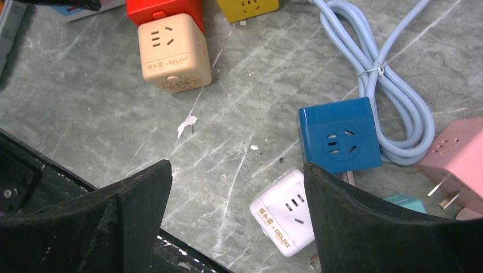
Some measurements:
Check whether the pink adapter located at (450, 165) lies right of the TCP. Answer yes or no.
Yes
In this picture, how far from the camera is the pink adapter located at (450, 165) in inches?
7.5
